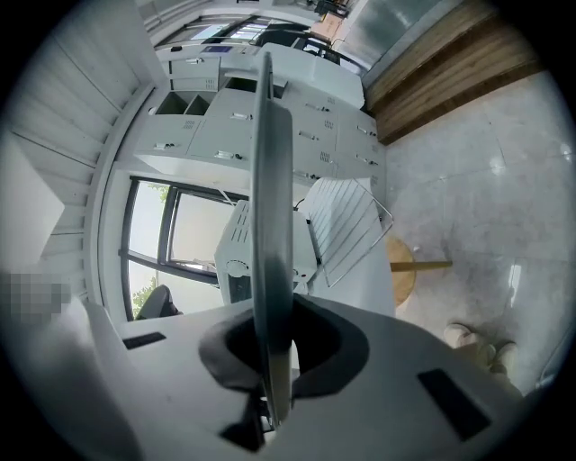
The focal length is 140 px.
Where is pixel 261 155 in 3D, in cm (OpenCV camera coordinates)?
(-1.3, -3.6, 6.3)

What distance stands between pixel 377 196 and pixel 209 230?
172.3cm

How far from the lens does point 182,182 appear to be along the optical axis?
1143mm

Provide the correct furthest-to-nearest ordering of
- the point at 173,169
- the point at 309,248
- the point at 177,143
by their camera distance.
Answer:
the point at 173,169 > the point at 177,143 > the point at 309,248

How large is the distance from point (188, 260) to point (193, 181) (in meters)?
0.903

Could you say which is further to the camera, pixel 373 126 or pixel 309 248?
pixel 373 126

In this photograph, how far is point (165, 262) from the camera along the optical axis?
1.169 metres

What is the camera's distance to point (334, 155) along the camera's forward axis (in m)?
0.822

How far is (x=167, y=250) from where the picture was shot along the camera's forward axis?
1.197 metres

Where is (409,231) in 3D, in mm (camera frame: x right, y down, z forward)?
(798, 28, 709)

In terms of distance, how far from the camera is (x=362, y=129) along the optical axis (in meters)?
0.888

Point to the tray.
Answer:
(270, 207)

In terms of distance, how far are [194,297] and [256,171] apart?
70.10 inches

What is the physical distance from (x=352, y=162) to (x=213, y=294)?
1.815 meters

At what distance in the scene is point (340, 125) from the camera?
839mm

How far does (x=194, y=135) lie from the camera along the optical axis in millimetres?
627

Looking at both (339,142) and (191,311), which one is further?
(191,311)

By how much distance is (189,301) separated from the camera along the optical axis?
1248mm

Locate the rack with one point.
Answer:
(347,225)
